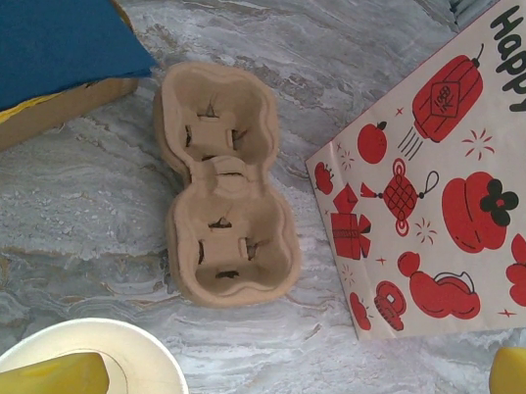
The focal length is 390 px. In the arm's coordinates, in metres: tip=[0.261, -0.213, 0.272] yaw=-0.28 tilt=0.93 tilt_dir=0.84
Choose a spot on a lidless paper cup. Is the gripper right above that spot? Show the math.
Lidless paper cup: pixel (119, 384)
Spot straight below the gripper: (180, 371)
Error right in the image: about -0.014 m
Error up in the image: about -0.009 m
Image right, in the arm's axes = (cos(yaw), sin(yaw)) = (cos(-0.28), sin(-0.28)) = (0.961, -0.276)
Image up, in the arm's axes = (-sin(yaw), cos(yaw)) = (0.276, 0.961)
Move = error right * image right + error up * image up = -0.014 * (0.961, -0.276) + (-0.009) * (0.276, 0.961) = (-0.016, -0.005) m
New position = tip + move = (0.261, -0.213) + (-0.016, -0.005) = (0.245, -0.218) m
Length of the move = sqrt((-0.016)^2 + (-0.005)^2) = 0.017 m
Lined up (within 0.02 m)? 0.017 < 0.02, so yes
